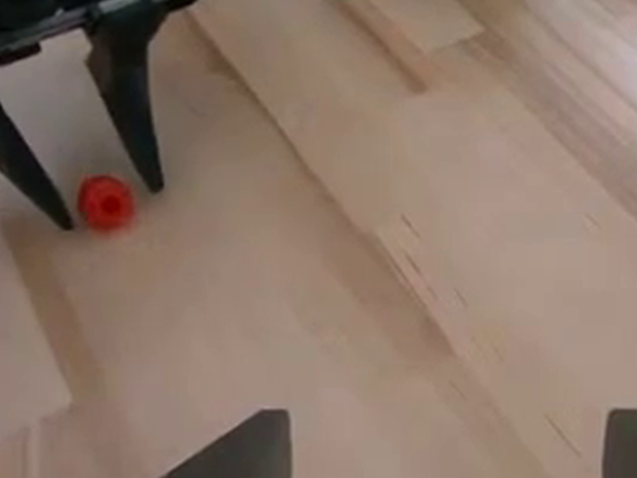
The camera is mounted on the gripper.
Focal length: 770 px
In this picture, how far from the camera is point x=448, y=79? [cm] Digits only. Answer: 41.1
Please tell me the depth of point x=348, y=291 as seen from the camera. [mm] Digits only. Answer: 330
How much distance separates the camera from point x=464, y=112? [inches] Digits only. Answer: 15.5
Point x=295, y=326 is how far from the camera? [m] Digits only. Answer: 0.320
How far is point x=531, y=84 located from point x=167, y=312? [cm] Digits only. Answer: 22.2
